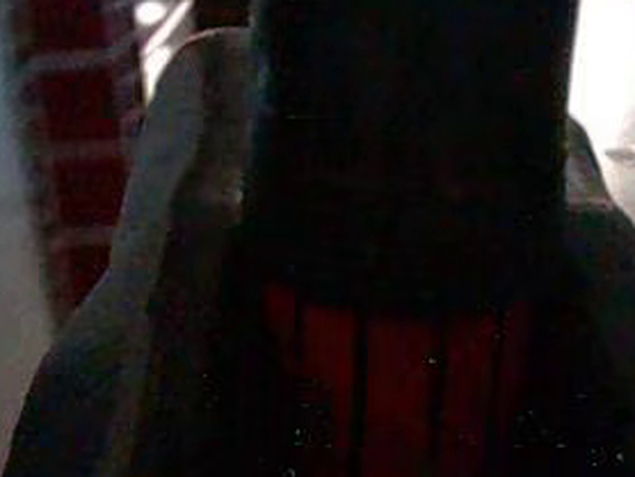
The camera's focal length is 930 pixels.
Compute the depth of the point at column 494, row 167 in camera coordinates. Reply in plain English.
It's roughly 59 millimetres from the lens.
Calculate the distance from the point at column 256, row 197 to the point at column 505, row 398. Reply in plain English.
It's about 22 millimetres.
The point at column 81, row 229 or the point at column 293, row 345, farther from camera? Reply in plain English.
The point at column 81, row 229, I'd say.
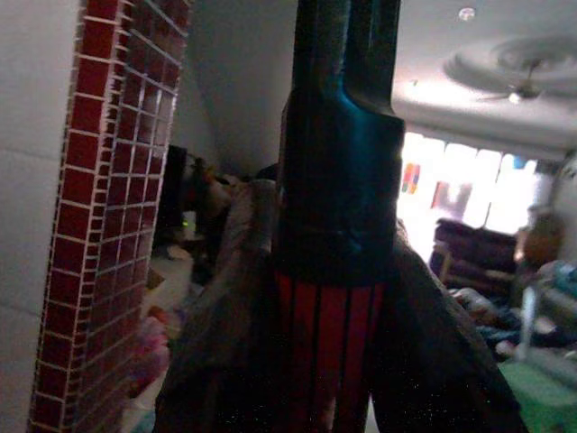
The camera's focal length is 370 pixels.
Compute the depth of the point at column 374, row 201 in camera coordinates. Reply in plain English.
It's roughly 59 millimetres from the lens.
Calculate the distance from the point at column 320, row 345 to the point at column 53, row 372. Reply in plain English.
It's about 635 millimetres.
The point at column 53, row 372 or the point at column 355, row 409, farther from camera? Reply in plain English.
The point at column 53, row 372, I'd say.
